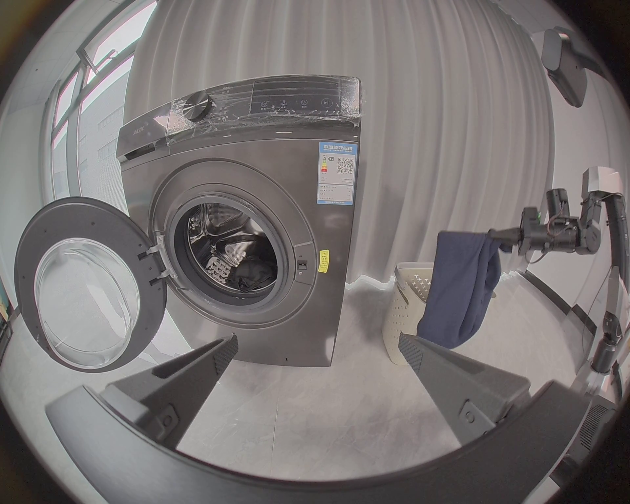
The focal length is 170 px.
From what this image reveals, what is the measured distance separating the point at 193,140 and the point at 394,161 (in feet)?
2.85

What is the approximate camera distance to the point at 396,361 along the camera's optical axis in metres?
0.56

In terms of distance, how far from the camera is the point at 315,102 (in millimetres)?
222

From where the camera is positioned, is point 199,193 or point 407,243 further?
point 407,243

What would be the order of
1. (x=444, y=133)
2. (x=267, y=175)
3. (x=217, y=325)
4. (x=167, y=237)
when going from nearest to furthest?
(x=267, y=175) < (x=167, y=237) < (x=217, y=325) < (x=444, y=133)

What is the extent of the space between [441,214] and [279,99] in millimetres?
1035

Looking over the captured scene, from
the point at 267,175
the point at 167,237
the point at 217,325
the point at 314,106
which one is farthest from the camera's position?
the point at 217,325

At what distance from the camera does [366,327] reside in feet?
2.49

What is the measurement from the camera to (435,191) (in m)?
0.77

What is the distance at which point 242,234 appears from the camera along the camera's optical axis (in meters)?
0.66

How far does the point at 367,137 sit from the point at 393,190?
310 mm

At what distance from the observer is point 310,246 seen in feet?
1.15

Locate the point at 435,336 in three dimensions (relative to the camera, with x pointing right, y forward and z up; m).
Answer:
(0.350, 0.396, -0.246)

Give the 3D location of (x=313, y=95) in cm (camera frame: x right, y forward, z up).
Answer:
(-0.3, 21.8, 25.6)

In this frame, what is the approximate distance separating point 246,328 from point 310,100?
1.884 ft

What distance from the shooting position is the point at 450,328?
14.79 inches

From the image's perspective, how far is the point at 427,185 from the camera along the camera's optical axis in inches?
31.44

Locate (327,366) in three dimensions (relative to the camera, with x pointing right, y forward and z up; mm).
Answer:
(46, 565, -434)

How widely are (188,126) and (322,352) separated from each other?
2.271 ft

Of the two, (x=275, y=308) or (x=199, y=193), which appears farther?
(x=275, y=308)

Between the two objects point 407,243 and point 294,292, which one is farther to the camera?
point 407,243

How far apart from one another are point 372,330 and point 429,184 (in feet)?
2.71

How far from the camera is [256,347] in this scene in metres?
0.51
